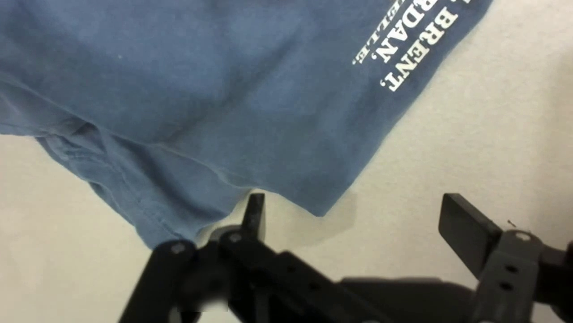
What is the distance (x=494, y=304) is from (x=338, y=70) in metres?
0.154

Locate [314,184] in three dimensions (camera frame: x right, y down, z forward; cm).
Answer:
(1.8, 1.5, 22.6)

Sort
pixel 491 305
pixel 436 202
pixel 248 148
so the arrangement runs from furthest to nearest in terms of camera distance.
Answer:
pixel 436 202 → pixel 248 148 → pixel 491 305

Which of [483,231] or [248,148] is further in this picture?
[248,148]

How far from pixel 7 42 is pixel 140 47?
0.071 m

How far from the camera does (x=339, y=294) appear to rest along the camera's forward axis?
0.080 meters

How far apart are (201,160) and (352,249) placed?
14.3cm

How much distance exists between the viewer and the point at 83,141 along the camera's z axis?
22.1 cm

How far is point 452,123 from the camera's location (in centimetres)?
22.6

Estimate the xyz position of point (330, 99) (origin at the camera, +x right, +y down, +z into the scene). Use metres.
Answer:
(0.026, -0.040, 0.207)

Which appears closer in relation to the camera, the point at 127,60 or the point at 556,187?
the point at 127,60

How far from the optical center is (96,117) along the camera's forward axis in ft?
0.631

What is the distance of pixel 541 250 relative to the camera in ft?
0.362

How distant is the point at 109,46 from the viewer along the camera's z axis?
0.179 metres

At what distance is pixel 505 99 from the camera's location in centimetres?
21.7

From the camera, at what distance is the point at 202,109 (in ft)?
0.635

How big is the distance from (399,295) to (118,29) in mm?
185

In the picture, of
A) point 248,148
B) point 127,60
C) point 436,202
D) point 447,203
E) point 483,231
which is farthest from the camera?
point 436,202

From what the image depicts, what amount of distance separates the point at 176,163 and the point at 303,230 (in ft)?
0.367

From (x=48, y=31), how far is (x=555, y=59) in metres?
0.299

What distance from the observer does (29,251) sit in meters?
0.286

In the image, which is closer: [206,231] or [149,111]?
[149,111]

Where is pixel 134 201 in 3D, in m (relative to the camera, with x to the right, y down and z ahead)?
(-0.106, 0.027, 0.227)
